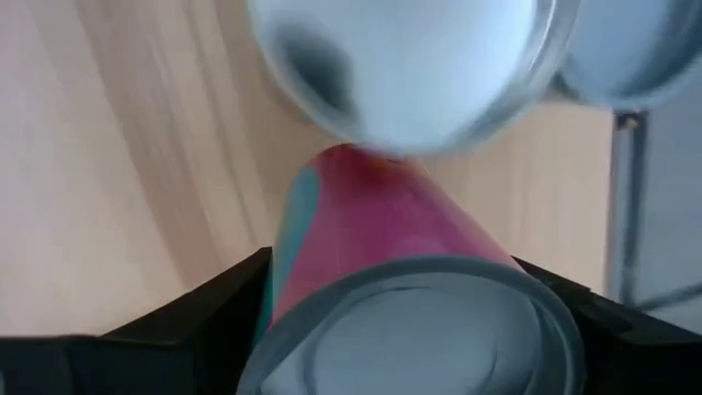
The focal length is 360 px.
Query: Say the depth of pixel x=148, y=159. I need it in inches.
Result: 7.6 in, roughly.
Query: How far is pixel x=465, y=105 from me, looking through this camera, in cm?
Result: 7.4 cm.
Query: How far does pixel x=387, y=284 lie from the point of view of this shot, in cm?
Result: Roughly 6.9 cm from the viewpoint.
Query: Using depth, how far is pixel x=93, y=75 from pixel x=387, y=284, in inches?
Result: Straight line: 7.6 in.
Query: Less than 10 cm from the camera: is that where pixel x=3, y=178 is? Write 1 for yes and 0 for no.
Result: 0
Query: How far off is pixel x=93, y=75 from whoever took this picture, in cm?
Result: 17.8 cm, roughly.
